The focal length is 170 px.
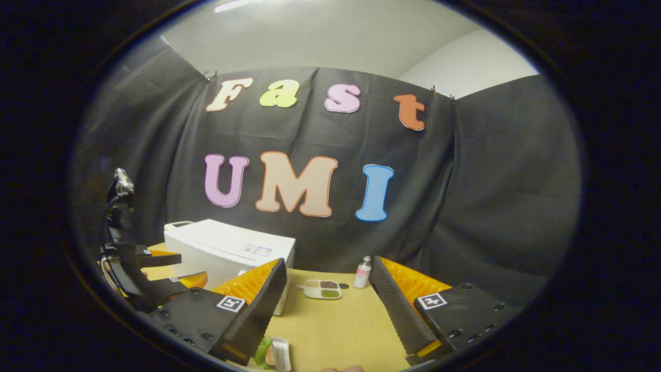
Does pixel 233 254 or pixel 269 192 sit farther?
pixel 269 192

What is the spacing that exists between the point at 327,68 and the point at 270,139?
0.643 meters

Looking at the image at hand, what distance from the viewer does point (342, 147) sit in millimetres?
785

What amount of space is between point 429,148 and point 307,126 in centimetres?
65.9

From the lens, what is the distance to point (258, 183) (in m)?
0.763

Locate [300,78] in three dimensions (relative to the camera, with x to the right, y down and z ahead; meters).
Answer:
(-0.175, -0.719, 0.794)

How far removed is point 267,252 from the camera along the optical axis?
45.6 centimetres

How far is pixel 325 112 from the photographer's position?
79.2cm

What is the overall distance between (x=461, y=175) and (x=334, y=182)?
0.652 meters

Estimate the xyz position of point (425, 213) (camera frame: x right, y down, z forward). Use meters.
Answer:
(0.509, 0.165, 0.788)

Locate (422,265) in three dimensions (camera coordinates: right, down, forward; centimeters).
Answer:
(52.9, 51.6, 76.6)

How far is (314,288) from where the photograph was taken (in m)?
0.599

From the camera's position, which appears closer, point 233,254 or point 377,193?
point 233,254

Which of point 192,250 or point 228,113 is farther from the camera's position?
point 228,113

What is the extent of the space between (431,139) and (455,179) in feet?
0.911

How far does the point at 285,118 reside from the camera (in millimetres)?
782

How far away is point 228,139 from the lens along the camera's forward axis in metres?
0.755

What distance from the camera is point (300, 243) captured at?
2.516 ft

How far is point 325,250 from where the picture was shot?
776mm

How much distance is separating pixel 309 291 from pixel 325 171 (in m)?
0.612

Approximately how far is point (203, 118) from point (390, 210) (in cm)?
124.4
